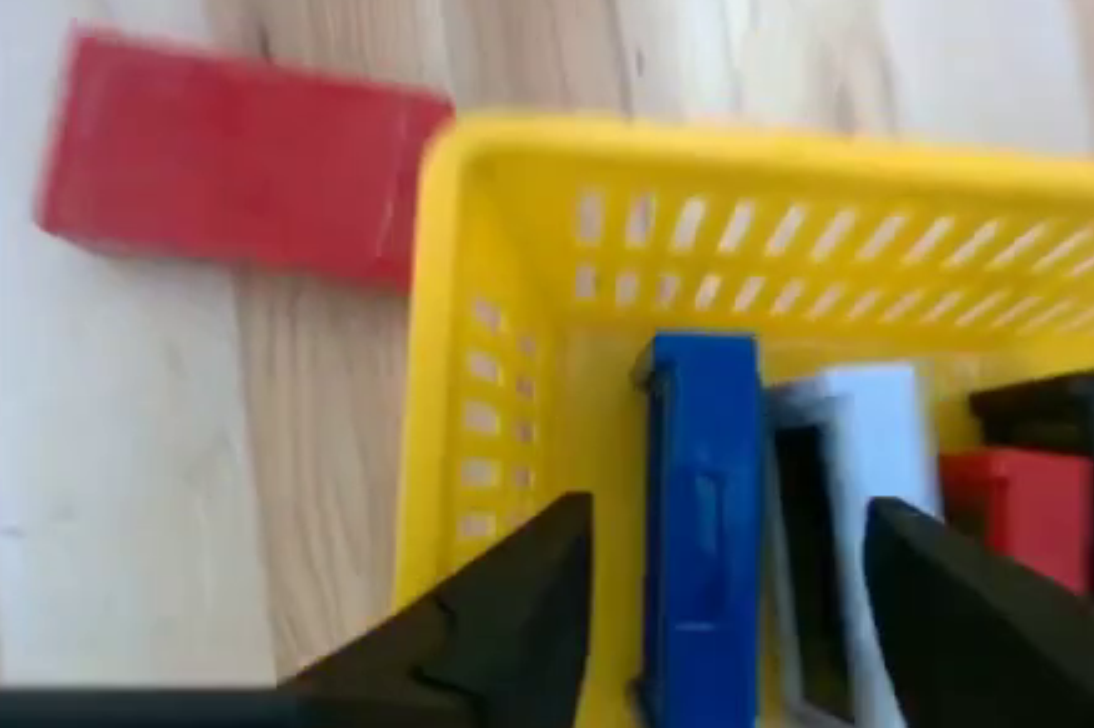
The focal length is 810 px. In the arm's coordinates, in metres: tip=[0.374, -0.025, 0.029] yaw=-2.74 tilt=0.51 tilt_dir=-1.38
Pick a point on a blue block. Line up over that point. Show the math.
Blue block: pixel (696, 372)
Spot straight below the gripper: (734, 530)
Error right in the image ≈ -0.005 m
Error up in the image ≈ 0.021 m
Image right, in the arm's axes = (cos(yaw), sin(yaw)) = (cos(-2.74), sin(-2.74)) = (-0.920, -0.391)
Image up, in the arm's axes = (-sin(yaw), cos(yaw)) = (0.391, -0.920)
Move = error right * image right + error up * image up = -0.005 * (-0.920, -0.391) + 0.021 * (0.391, -0.920) = (0.013, -0.017) m
New position = tip + move = (0.374, -0.025) + (0.013, -0.017) = (0.387, -0.042) m
Length of the move = sqrt(0.013^2 + (-0.017)^2) = 0.021 m
Lined up already (within 0.02 m)? 0.021 >= 0.02, so no
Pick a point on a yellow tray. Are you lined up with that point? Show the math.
Yellow tray: pixel (1000, 265)
Spot straight below the gripper: (734, 530)
Error right in the image ≈ 0.043 m
Error up in the image ≈ 0.039 m
Image right, in the arm's axes = (cos(yaw), sin(yaw)) = (cos(-2.74), sin(-2.74)) = (-0.920, -0.391)
Image up, in the arm's axes = (-sin(yaw), cos(yaw)) = (0.391, -0.920)
Move = error right * image right + error up * image up = 0.043 * (-0.920, -0.391) + 0.039 * (0.391, -0.920) = (-0.024, -0.053) m
New position = tip + move = (0.374, -0.025) + (-0.024, -0.053) = (0.350, -0.078) m
Length of the move = sqrt((-0.024)^2 + (-0.053)^2) = 0.058 m
Lined up (within 0.02 m)? 0.058 >= 0.02, so no
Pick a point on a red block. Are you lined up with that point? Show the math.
Red block: pixel (233, 160)
Spot straight below the gripper: (734, 530)
Error right in the image ≈ -0.078 m
Error up in the image ≈ 0.059 m
Image right, in the arm's axes = (cos(yaw), sin(yaw)) = (cos(-2.74), sin(-2.74)) = (-0.920, -0.391)
Image up, in the arm's axes = (-sin(yaw), cos(yaw)) = (0.391, -0.920)
Move = error right * image right + error up * image up = -0.078 * (-0.920, -0.391) + 0.059 * (0.391, -0.920) = (0.095, -0.024) m
New position = tip + move = (0.374, -0.025) + (0.095, -0.024) = (0.469, -0.049) m
Length of the move = sqrt(0.095^2 + (-0.024)^2) = 0.098 m
Lined up (within 0.02 m)? 0.098 >= 0.02, so no
